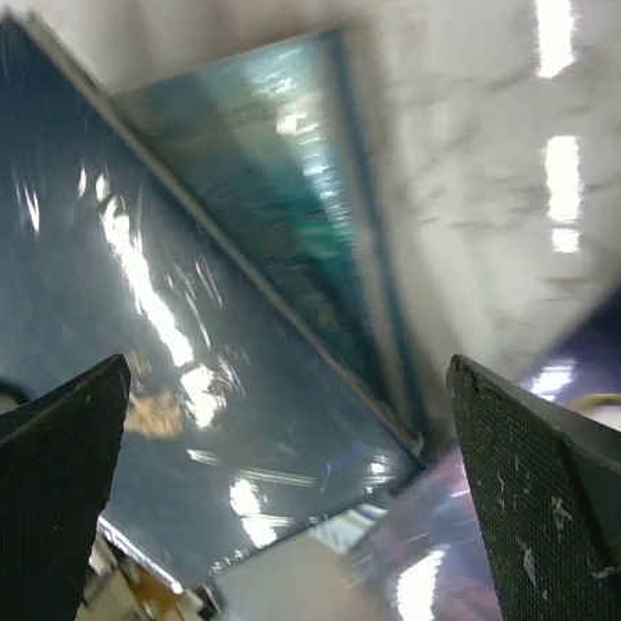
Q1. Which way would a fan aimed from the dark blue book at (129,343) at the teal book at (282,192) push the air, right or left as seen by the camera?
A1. Right.

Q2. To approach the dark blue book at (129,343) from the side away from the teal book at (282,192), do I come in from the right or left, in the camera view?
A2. Left.

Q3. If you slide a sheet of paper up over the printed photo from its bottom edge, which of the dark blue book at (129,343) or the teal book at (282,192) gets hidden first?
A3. The dark blue book.

